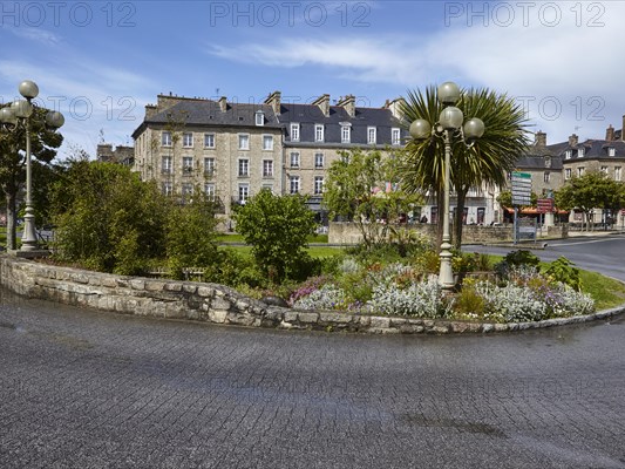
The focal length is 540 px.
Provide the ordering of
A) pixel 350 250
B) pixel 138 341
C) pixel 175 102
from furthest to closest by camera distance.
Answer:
pixel 175 102 → pixel 350 250 → pixel 138 341

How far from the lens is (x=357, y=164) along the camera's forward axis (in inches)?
664

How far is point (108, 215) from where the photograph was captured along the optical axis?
12249 mm

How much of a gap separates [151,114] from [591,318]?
5368 cm

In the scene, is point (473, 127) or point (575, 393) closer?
point (575, 393)

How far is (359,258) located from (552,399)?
912 centimetres

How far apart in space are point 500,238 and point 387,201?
30.1 m

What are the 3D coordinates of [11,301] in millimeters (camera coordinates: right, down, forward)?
(-5807, 1299, 10550)

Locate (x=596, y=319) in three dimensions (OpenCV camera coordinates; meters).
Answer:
(6.05, 1.81, 11.39)

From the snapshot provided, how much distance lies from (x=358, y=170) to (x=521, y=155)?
511cm

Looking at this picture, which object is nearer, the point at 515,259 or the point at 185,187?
the point at 515,259

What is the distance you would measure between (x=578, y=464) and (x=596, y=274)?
14624 mm

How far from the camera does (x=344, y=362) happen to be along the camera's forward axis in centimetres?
711

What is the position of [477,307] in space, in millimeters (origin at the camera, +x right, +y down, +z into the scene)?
(3138, 1390, 10181)

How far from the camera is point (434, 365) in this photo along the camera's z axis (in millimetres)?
7176

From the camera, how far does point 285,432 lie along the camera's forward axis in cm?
462

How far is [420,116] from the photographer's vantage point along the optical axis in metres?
13.2

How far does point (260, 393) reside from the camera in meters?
5.66

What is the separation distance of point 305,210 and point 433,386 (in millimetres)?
7361

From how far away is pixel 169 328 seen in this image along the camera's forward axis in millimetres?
8774

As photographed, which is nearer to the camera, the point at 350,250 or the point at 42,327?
the point at 42,327

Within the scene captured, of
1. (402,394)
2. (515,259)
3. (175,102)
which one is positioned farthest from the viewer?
(175,102)

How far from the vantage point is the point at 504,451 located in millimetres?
4434
